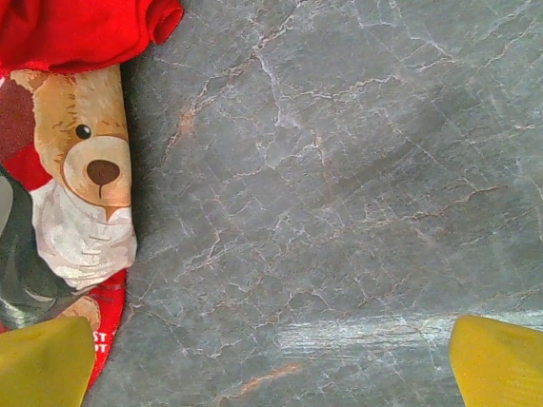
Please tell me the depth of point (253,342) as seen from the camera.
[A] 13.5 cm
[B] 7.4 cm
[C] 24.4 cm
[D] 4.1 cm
[C] 24.4 cm

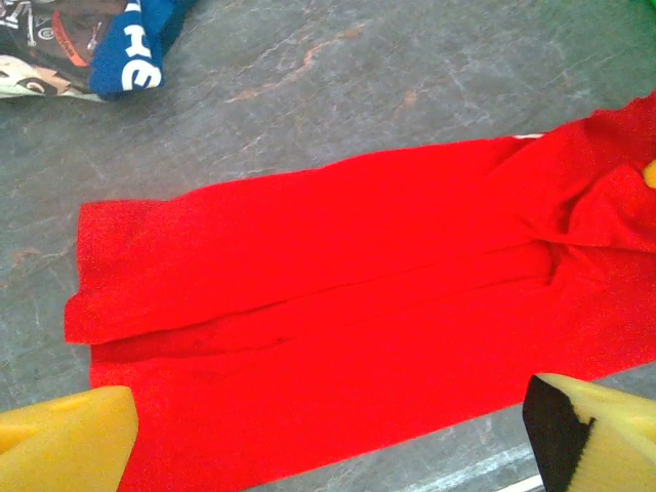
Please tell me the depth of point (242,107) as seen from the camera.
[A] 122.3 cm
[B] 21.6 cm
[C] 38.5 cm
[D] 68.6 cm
[C] 38.5 cm

